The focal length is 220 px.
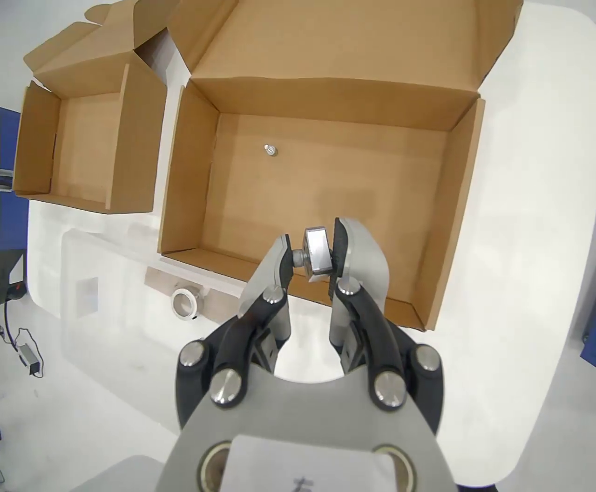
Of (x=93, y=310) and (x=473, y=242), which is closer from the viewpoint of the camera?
(x=473, y=242)

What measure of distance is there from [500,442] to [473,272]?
21.3cm

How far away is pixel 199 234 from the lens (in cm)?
32.0

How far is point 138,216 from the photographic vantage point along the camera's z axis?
1.185 ft

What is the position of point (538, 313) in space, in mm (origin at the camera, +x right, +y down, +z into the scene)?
(250, 85, 232)

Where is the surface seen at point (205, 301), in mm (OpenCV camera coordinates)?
(-157, 101, 334)

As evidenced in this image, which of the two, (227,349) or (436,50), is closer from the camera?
(227,349)

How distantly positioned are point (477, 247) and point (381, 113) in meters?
0.18

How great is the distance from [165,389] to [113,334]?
0.17 meters

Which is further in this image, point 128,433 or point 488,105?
point 128,433

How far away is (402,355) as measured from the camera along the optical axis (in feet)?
0.24

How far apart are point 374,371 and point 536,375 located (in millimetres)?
316

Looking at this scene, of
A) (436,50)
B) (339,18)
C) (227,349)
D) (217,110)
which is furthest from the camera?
(217,110)

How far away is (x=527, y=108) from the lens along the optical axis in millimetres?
231

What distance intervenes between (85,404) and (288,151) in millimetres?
659

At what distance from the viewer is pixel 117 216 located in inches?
14.72

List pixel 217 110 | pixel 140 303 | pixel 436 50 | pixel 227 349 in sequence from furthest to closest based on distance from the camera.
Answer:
pixel 140 303 → pixel 217 110 → pixel 436 50 → pixel 227 349

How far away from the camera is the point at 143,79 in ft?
0.98

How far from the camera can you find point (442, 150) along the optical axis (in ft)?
0.81

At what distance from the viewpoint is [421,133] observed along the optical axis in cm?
25.3

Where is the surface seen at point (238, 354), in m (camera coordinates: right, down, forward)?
(-0.021, 0.036, 0.066)

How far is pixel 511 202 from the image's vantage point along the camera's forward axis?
23.7 centimetres

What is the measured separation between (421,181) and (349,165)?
83 mm
